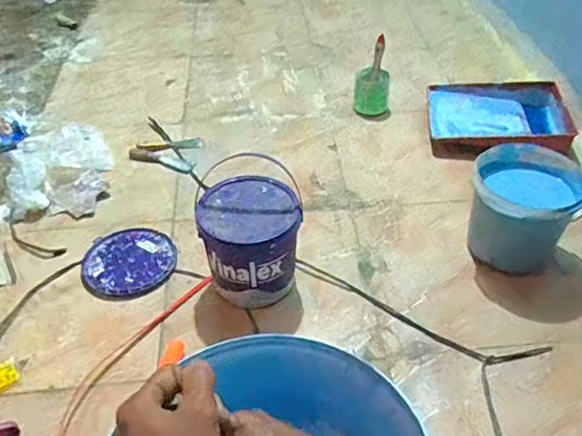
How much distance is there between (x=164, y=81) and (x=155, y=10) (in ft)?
1.761

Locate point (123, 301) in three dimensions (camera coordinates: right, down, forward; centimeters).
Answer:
(-32.0, 16.1, 108.6)

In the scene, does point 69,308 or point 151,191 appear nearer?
point 69,308

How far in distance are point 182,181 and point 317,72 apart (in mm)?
625

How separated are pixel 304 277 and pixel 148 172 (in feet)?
1.676

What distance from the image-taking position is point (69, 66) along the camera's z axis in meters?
1.763

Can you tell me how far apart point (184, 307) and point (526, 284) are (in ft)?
2.259

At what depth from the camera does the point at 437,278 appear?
1.106m

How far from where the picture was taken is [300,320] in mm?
1055

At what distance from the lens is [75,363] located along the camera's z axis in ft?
3.232

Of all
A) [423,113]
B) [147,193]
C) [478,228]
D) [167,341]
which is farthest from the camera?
[423,113]

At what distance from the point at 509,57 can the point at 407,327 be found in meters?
1.184

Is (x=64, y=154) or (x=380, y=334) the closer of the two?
(x=380, y=334)

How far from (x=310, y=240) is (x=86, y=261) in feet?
1.515

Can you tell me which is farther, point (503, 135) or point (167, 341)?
point (503, 135)

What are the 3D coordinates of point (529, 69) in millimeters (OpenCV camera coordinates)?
(751, -468, 1713)

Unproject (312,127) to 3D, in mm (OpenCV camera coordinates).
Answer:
(59, -245, 1504)

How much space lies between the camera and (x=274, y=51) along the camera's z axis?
72.05 inches

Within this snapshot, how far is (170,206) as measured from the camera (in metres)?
1.290

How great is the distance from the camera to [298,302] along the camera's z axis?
1.059 meters

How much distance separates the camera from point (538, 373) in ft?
3.120

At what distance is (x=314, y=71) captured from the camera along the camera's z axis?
172.3 cm

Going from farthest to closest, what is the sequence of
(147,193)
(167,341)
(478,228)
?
1. (147,193)
2. (478,228)
3. (167,341)
